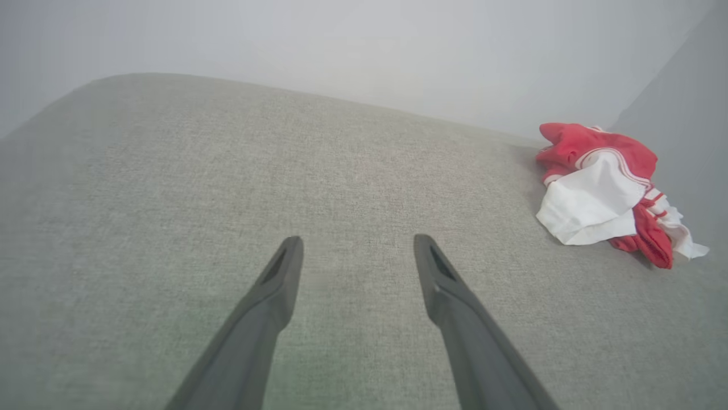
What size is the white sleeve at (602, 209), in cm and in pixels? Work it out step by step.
Physical size ~ 7.1 cm
Endpoints: (567, 175), (628, 234)
Apparent size = sqrt((628 - 567)**2 + (234 - 175)**2) = 85 px
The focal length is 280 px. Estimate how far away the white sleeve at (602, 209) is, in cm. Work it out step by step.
Distance from the camera = focal length * physical size / apparent size = 280 * 7.1 / 85 = 23.4 cm
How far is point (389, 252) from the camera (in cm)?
20.0
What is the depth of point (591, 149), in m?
0.28
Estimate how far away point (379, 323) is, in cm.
16.7
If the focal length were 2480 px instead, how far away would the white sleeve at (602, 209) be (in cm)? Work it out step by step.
Distance from the camera = focal length * physical size / apparent size = 2480 * 7.1 / 85 = 207.2 cm
